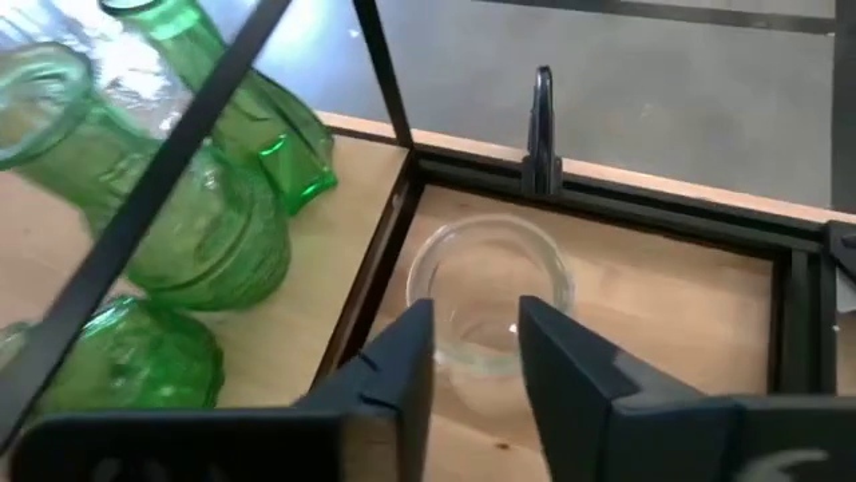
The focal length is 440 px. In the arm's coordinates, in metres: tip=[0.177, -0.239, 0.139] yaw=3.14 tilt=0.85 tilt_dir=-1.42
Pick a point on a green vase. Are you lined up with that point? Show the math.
Green vase: pixel (209, 261)
Going straight down, the gripper lands at: (502, 398)
Error right in the picture ≈ -0.116 m
Error up in the picture ≈ 0.043 m
Picture right, in the arm's axes = (cos(yaw), sin(yaw)) = (cos(3.14), sin(3.14)) = (-1.000, 0.002)
Picture up, in the arm's axes = (-sin(yaw), cos(yaw)) = (-0.002, -1.000)
Move = error right · picture right + error up · picture up = -0.116 · (-1.000, 0.002) + 0.043 · (-0.002, -1.000) = (0.116, -0.043) m
Target = tip + move = (0.177, -0.239) + (0.116, -0.043) = (0.293, -0.282) m
Length of the move = √(0.116² + (-0.043)²) = 0.124 m
Lined up (within 0.02 m)? 0.124 ≥ 0.02, so no
